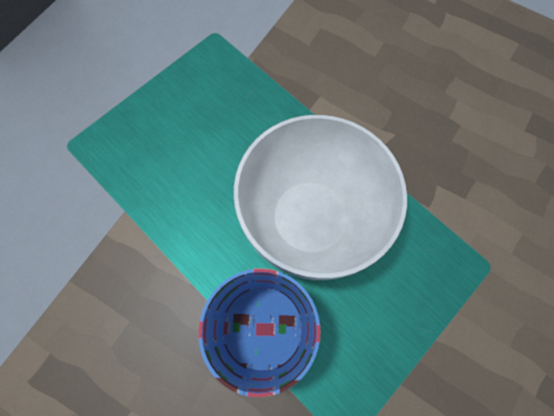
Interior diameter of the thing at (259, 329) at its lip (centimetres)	9.6
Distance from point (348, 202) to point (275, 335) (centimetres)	18.3
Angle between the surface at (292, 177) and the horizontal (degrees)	44
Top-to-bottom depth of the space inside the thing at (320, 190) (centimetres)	9.2
